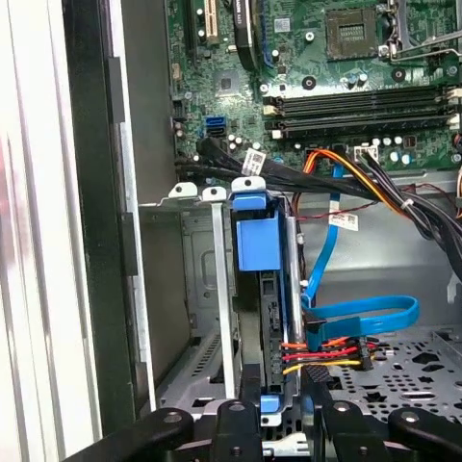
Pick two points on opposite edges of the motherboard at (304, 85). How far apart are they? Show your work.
Real size ≈ 24.1 cm
Edges: (172, 85), (459, 85)
Size in the image = 459 − 172 = 287 px
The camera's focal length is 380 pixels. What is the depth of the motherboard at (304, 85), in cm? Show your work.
Depth = focal length × real size / size in the image = 380 × 24.1 / 287 = 31.9 cm
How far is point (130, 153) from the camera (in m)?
0.190
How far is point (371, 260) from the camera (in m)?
0.349
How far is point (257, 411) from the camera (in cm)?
11.3
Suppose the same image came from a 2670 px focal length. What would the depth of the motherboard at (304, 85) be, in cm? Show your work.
Depth = focal length × real size / size in the image = 2670 × 24.1 / 287 = 224.2 cm
